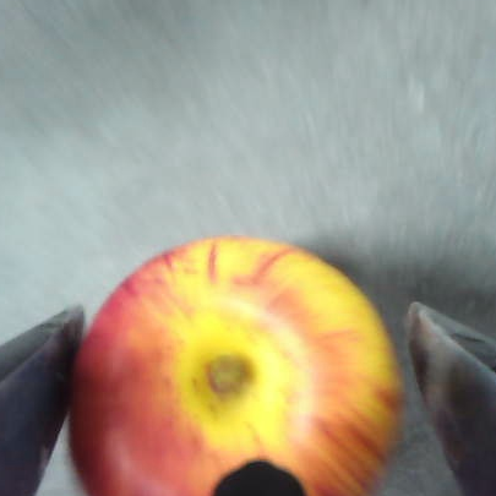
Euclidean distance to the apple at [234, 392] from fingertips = 42 mm
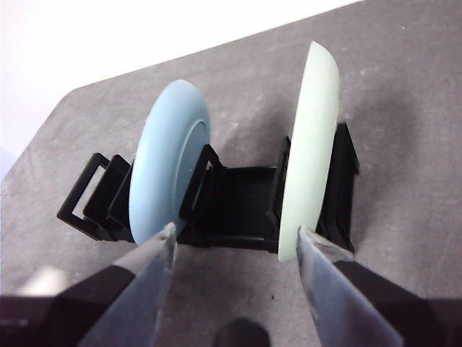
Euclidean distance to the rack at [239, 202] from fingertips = 302 mm
